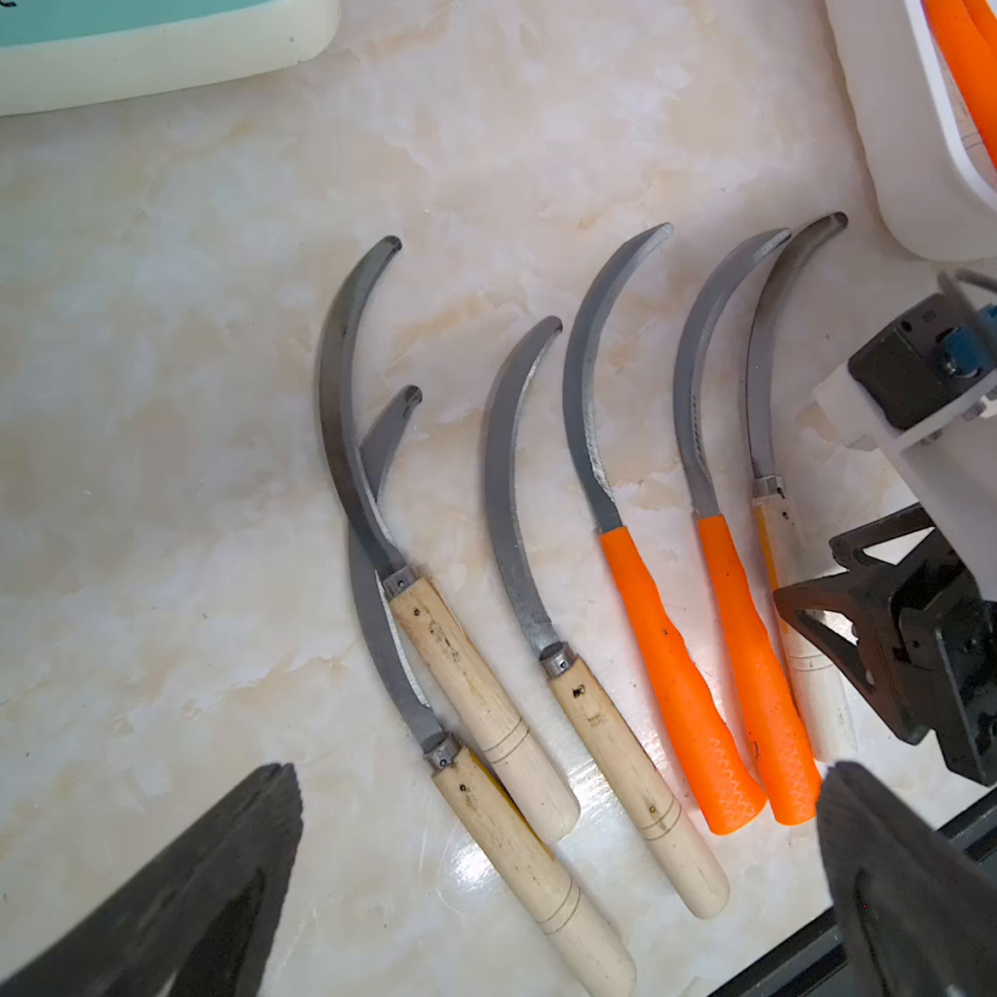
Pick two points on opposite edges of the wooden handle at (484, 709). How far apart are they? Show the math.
Actual size ≈ 12.4 cm
Endpoints: (405, 590), (566, 834)
Apparent size = √((566 − 405)² + (834 − 590)²) = 292 px
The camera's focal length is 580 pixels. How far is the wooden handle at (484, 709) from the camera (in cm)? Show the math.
Distance from the camera = focal length × actual size ÷ apparent size = 580 × 12.4 ÷ 292 = 24.6 cm
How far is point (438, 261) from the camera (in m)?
0.299
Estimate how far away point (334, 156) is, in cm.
29.6
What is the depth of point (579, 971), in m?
0.253
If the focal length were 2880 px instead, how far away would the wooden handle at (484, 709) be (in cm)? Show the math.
Distance from the camera = focal length × actual size ÷ apparent size = 2880 × 12.4 ÷ 292 = 122.3 cm
